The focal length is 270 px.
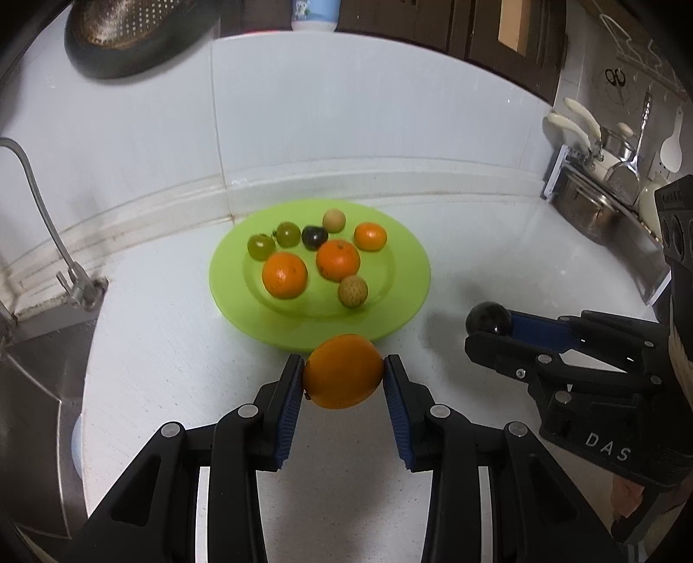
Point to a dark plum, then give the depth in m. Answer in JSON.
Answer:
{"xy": [487, 318], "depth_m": 0.132}

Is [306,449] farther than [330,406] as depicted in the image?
Yes

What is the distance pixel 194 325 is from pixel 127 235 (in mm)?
210

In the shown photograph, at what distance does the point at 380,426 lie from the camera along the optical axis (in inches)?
6.58

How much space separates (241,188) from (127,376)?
0.257 metres

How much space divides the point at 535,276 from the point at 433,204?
0.632 ft

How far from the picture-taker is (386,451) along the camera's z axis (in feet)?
0.507

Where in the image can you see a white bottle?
[313,13]

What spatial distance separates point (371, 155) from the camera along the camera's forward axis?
1.146 feet

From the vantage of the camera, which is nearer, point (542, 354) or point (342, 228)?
point (542, 354)

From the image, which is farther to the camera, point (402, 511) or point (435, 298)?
point (435, 298)

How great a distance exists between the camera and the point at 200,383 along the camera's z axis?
0.177 metres

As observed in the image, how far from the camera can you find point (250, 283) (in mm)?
238

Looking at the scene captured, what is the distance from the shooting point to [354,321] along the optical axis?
0.212 m

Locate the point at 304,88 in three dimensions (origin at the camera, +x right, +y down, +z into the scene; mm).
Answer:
(-47, -247, 248)

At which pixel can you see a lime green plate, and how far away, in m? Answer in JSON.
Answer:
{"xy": [402, 298], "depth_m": 0.229}

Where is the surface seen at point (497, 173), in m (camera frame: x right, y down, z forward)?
(0.311, -0.241, 0.432)

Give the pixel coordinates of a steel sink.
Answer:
(39,372)

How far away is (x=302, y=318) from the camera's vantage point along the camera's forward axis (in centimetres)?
21.8

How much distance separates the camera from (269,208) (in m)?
0.308

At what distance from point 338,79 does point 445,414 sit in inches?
13.85
